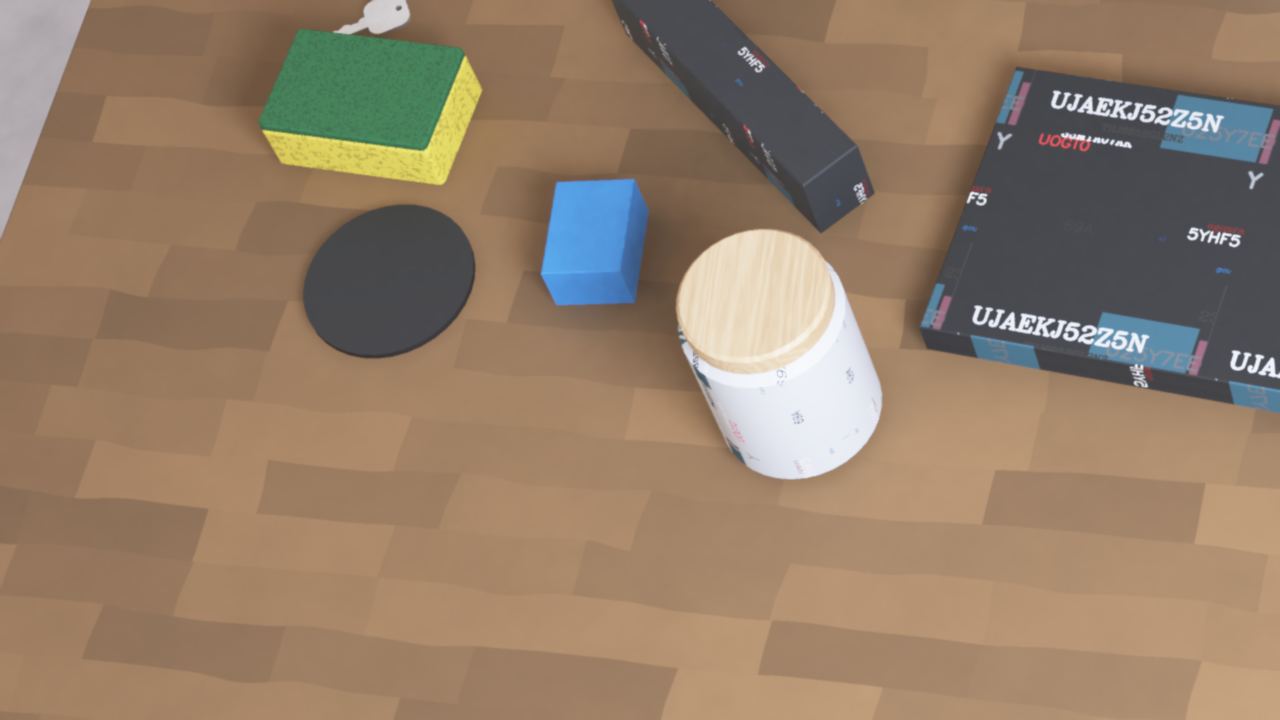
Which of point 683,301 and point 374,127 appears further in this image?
point 374,127

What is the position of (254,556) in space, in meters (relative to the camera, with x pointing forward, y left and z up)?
(2.017, 0.205, -0.104)

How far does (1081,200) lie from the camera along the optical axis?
1.975m

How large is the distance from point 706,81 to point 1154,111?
241 millimetres

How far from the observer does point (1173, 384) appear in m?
1.917

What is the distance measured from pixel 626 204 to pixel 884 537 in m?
0.244

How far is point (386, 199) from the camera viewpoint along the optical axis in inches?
83.53

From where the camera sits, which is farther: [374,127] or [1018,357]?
[374,127]

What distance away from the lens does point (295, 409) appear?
2061 mm

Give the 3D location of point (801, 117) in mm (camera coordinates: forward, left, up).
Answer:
(2019, -86, 129)

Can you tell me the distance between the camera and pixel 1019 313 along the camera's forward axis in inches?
76.69

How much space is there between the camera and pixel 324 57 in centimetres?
213.5

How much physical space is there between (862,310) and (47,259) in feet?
1.584

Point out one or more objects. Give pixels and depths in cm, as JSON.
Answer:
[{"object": "jar", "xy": [778, 354], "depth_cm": 186.0}, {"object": "coaster", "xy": [389, 281], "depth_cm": 208.6}]

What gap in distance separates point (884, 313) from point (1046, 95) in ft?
0.480

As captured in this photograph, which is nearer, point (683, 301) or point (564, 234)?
point (683, 301)

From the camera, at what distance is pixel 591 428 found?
2005 mm

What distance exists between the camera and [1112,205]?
1.968 meters
